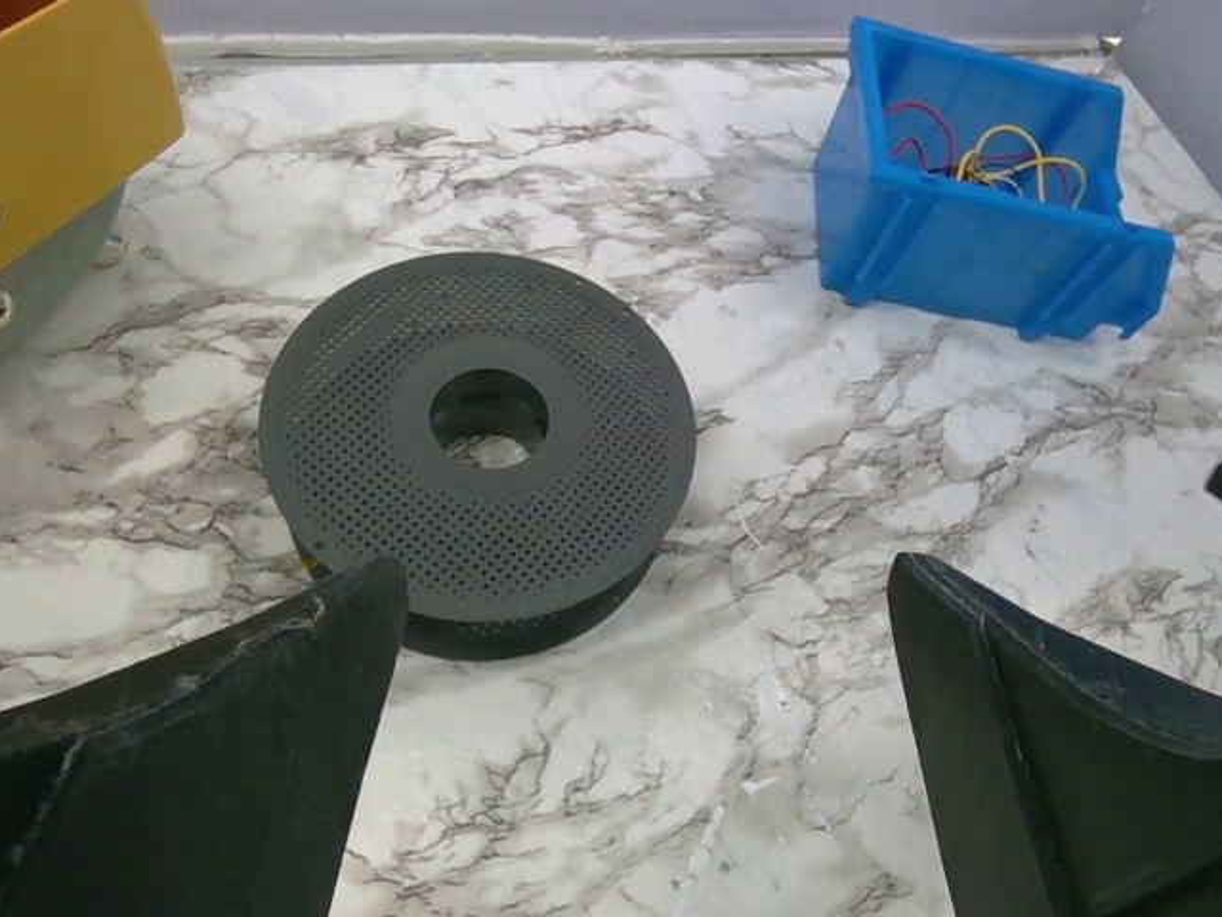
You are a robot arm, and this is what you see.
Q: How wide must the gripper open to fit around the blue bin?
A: About 23 centimeters across.
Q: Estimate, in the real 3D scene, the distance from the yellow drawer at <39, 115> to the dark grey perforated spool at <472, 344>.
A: approx 19 centimeters
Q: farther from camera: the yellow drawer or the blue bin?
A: The blue bin is more distant.
